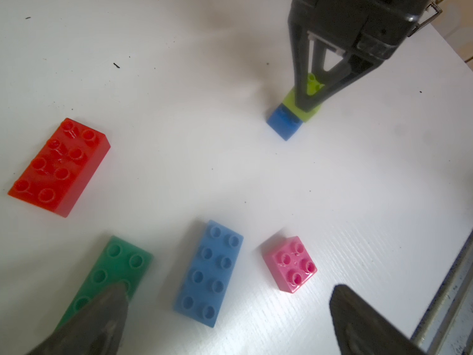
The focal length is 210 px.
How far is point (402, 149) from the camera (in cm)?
29.0
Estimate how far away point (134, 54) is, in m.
0.220
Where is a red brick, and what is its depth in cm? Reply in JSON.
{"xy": [58, 165], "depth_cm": 15.2}
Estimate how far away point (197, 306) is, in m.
0.146
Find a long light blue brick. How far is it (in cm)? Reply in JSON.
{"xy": [211, 271], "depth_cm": 15.5}
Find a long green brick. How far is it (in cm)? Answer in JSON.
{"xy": [117, 268], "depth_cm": 14.0}
